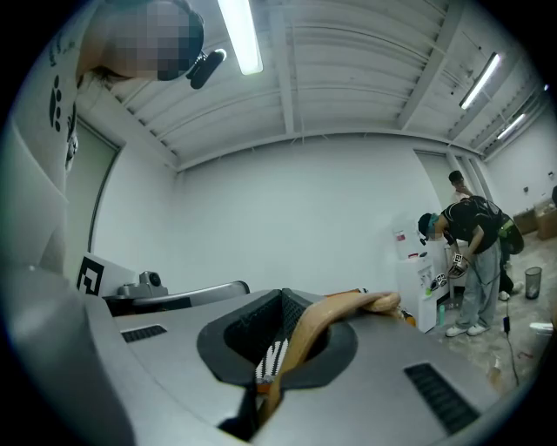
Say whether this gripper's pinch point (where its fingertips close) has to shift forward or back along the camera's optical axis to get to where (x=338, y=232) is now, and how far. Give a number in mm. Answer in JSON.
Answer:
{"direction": "forward", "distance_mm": 1371}

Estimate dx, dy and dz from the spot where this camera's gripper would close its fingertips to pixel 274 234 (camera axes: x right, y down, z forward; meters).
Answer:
(-0.043, 0.057, 1.483)

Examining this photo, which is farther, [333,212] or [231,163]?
[231,163]

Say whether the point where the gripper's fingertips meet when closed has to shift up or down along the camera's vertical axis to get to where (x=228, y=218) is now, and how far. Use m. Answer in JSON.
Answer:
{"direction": "up", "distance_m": 0.156}

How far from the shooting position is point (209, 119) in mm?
1460

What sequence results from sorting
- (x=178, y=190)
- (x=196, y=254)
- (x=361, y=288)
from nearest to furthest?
(x=361, y=288) → (x=196, y=254) → (x=178, y=190)

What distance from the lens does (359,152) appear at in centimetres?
171.5

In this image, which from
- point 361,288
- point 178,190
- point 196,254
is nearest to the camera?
point 361,288

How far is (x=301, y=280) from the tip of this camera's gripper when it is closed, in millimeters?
1444

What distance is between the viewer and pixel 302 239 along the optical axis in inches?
60.08

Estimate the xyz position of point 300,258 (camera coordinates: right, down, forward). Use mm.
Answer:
(251, 372, 1473)

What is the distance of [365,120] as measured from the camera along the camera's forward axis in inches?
63.94

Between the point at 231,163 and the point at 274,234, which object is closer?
the point at 274,234

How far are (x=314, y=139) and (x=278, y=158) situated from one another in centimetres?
70.5

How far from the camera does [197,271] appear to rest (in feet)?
5.314

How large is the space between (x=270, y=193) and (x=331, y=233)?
92.8 cm

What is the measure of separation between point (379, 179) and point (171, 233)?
331.9cm

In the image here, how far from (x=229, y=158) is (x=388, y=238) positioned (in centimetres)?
264.0

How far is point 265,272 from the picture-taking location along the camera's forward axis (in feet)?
4.894

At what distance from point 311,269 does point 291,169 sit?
53.55 inches

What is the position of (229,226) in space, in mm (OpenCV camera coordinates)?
(-662, 17, 1711)

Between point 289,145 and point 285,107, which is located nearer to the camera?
point 285,107

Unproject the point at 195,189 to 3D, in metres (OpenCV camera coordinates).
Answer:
(-1.419, -0.618, 1.997)

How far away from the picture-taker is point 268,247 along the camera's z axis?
5.123ft

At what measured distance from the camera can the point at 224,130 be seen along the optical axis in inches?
66.54

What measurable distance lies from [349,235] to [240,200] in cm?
147.9

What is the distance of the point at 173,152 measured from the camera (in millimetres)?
1811
